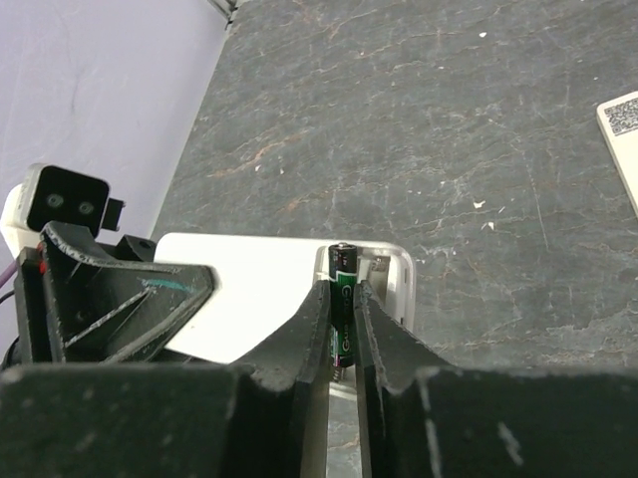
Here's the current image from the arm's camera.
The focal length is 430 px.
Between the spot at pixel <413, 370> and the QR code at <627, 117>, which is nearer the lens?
It's the spot at pixel <413, 370>.
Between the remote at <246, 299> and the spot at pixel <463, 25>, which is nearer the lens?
It's the remote at <246, 299>.
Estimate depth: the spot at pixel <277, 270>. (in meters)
Depth: 0.17 m.
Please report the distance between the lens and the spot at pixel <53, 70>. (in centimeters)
Maybe 63 cm.
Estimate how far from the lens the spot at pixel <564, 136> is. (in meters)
Depth: 0.38 m.
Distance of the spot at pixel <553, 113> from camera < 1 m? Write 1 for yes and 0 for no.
1
